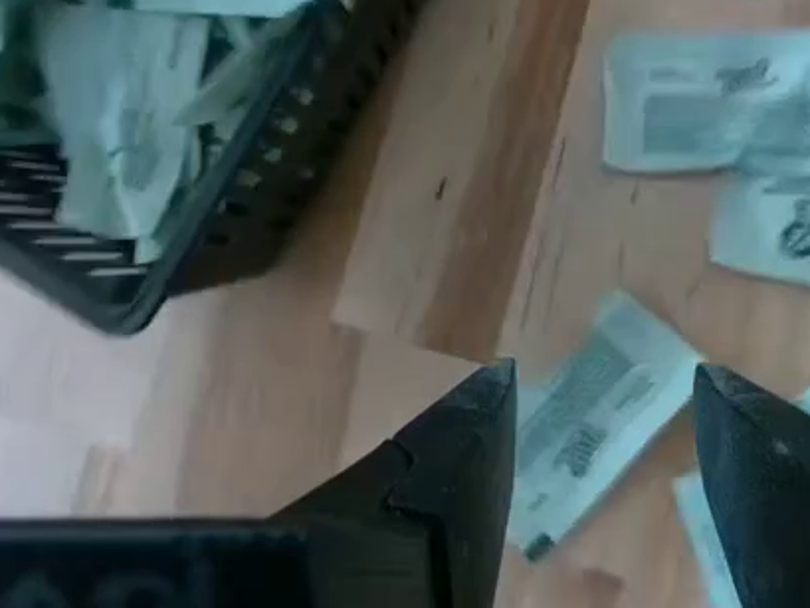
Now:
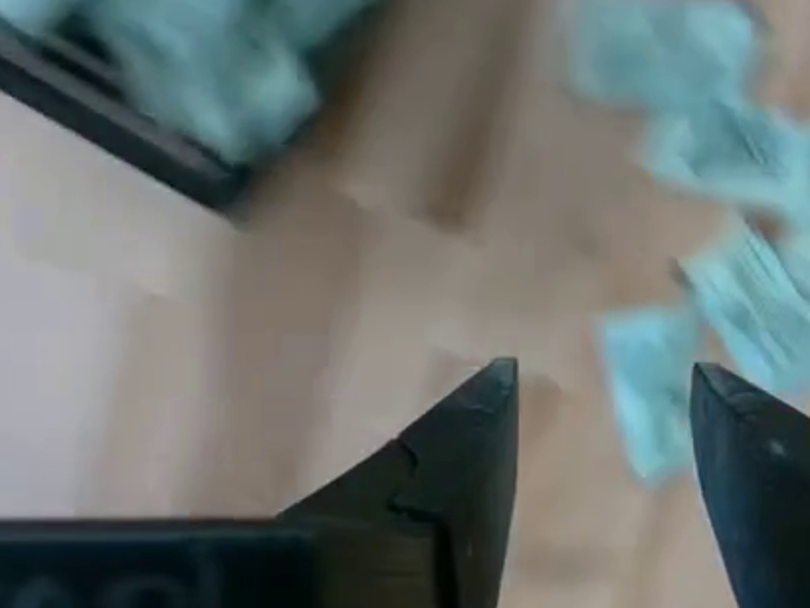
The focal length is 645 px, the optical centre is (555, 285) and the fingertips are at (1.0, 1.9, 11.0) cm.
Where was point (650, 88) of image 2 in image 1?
[721, 154]
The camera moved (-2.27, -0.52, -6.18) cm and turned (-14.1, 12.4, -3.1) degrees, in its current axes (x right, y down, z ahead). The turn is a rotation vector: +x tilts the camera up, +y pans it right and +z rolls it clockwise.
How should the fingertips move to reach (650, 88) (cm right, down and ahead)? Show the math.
Same point in image 1: (721, 154)
Lens distortion: small
With the camera's turn undone = (721, 154) rotated by (14.1, -12.4, 3.1) degrees = (596, -10)
Shift in y = -10 − 88 = -98 px
Pixels from centre = -10 − 285 = -295 px
Depth = (focal length × move down − pixels from centre × move ahead) ÷ shift = (645 × (-0.52) − (-295) × (-6.18)) ÷ (-98) = (-335.4 − 1823.1) ÷ (-98) = -2158.5 ÷ (-98) = 22.0 cm
Right of the camera = (x − centre x) × depth ÷ focal length = (650 − 555) × 22.0 ÷ 645 = 3.2 cm
Down from the camera = (y − centre y) × depth ÷ focal length = (88 − 285) × 22.0 ÷ 645 = -6.7 cm
Offset = (right, down, depth) − fingertips = (3.2, -6.7, 22.0) − (1.0, 1.9, 11.0) = (2.2, -8.6, 11.0) cm
Would closing now pinch that exact spot? no
